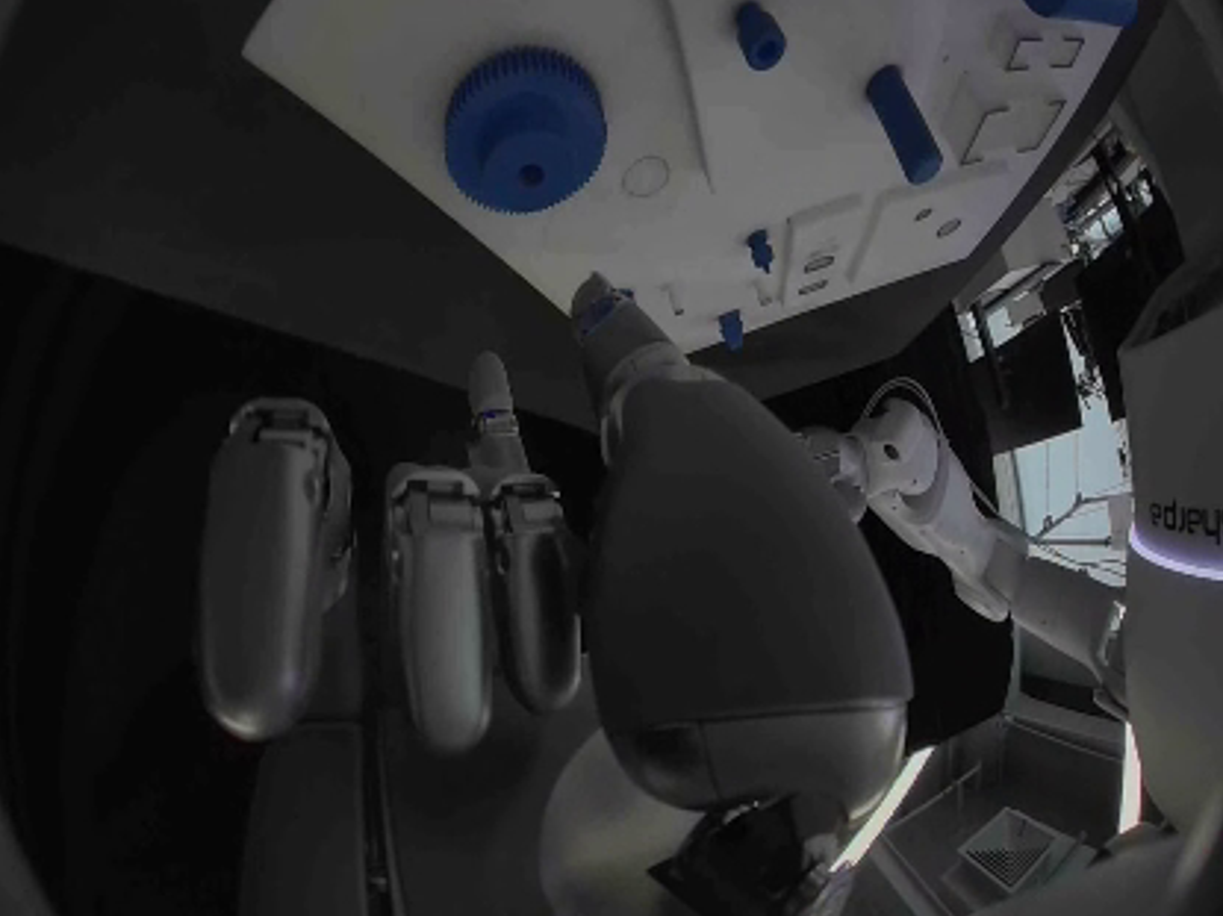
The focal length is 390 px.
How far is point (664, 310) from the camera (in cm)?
30.2
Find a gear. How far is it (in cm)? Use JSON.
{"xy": [526, 125], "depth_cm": 11.1}
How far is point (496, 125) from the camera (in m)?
0.11
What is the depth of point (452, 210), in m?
0.17
